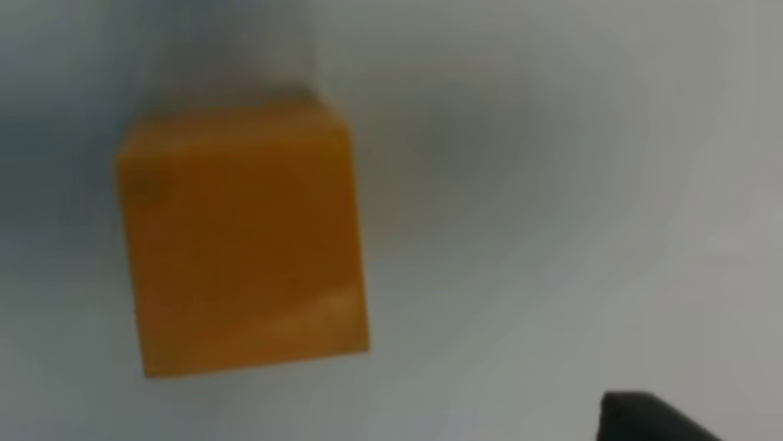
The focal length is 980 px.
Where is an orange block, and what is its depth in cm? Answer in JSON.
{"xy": [237, 196], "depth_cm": 16.2}
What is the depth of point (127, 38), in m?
0.194
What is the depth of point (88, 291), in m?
0.204
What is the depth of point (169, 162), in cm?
16.0
